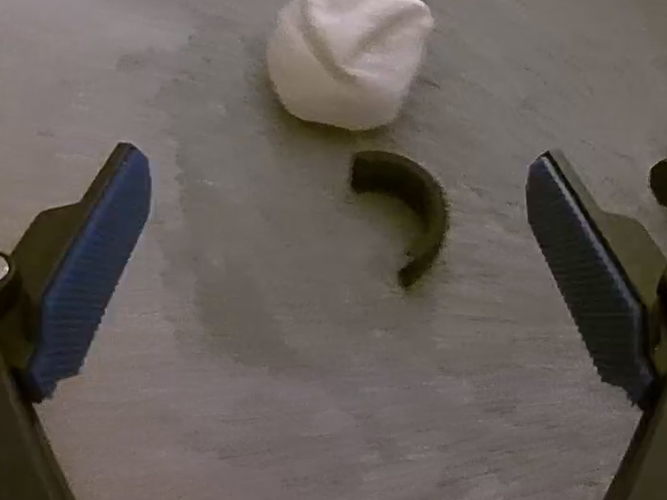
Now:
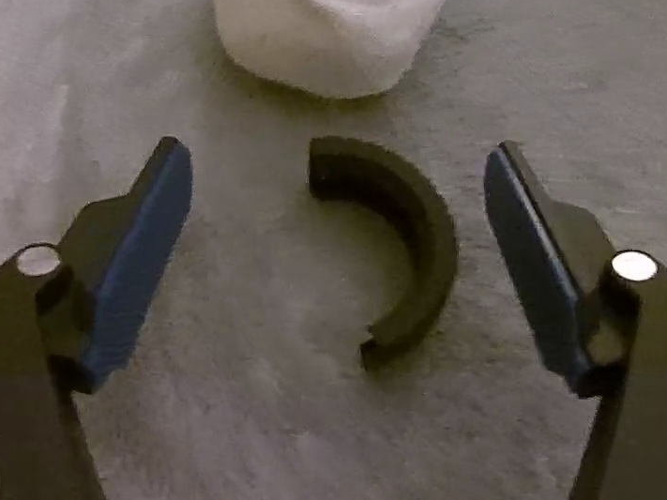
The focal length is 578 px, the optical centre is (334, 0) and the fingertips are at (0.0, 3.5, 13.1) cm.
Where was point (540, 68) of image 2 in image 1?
[491, 99]
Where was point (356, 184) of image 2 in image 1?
[381, 181]
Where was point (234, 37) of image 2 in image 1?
[289, 97]
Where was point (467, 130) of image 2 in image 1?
[447, 143]
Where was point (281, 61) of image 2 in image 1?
[324, 110]
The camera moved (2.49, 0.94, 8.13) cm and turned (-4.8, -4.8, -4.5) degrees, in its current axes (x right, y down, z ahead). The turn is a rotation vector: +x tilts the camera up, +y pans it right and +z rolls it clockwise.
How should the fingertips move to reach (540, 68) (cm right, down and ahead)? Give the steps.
In image 1: (491, 99)
Lens distortion: small
With the camera's turn undone = (491, 99) rotated by (4.8, 4.8, 4.5) degrees = (536, 66)
Disparity in x = 536 - 540 = -4 px, too small to triangulate
Depth ≈ 15.8 cm
Right of the camera ≈ 5.9 cm
Down from the camera ≈ 2.0 cm
From the fingertips = (right, down, depth) - fingertips = (5.9, 2.0, 15.8) - (0.0, 3.5, 13.1) = (5.9, -1.5, 2.7) cm
Between the fingers? no
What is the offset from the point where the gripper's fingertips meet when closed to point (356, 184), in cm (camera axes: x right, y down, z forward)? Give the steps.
In image 1: (381, 181)
Lens distortion: small
With the camera's turn undone = (381, 181) rotated by (4.8, 4.8, 4.5) degrees = (416, 135)
Disparity in x = 416 - 356 = 60 px
Pixels from centre = 416 - 334 = 82 px
Depth = (focal length × move right - pixels from centre × move ahead) / disparity = (578 × 2.49 - 82 × 8.13) / 60 = (1439.22 - 666.66) / 60 = 772.56 / 60 = 12.9 cm
Right of the camera ≈ 0.5 cm
Down from the camera ≈ 4.3 cm
From the fingertips = (right, down, depth) - fingertips = (0.5, 4.3, 12.9) - (0.0, 3.5, 13.1) = (0.5, 0.8, -0.2) cm
Between the fingers? yes
